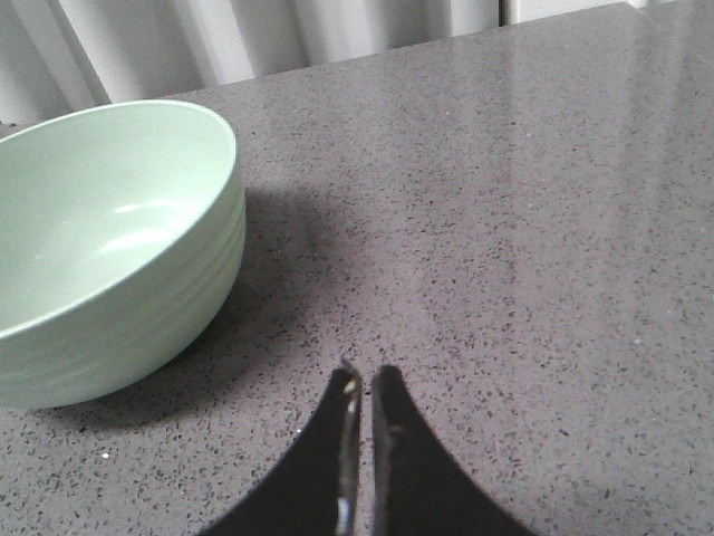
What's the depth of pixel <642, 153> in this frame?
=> 0.362 m
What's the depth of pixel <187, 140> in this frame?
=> 0.328 m
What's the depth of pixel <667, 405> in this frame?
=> 0.230 m
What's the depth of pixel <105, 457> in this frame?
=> 0.261 m
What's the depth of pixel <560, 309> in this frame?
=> 0.278 m
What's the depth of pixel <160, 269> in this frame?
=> 0.219 m
